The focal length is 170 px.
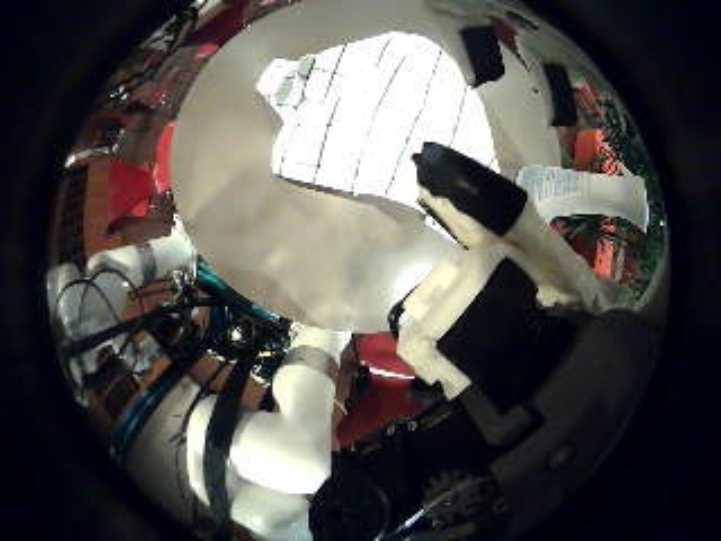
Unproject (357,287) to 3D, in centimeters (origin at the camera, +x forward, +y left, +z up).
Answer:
(28.8, 0.3, -3.6)

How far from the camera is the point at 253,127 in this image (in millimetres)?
211

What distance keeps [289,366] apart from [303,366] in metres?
0.023

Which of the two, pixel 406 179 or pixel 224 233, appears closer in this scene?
pixel 406 179

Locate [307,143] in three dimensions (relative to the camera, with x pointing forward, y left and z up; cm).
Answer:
(19.2, 6.9, 16.5)

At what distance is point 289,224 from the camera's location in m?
0.259

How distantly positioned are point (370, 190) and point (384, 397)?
94.5cm

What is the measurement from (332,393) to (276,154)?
14.44 inches

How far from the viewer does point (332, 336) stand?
0.316m

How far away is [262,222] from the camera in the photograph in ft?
0.848

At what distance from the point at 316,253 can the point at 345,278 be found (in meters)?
0.063

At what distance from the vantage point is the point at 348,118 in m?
0.178

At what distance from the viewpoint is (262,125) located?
0.211 metres

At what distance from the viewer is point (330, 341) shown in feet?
0.988

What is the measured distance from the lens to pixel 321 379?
0.223 m

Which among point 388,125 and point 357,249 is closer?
point 388,125

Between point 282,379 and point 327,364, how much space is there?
0.253 ft

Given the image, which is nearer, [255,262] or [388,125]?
[388,125]

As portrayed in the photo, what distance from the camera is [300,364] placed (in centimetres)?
23.3

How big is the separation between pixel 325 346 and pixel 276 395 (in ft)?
0.390

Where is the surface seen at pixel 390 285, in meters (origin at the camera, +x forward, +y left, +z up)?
(0.286, -0.054, -0.032)
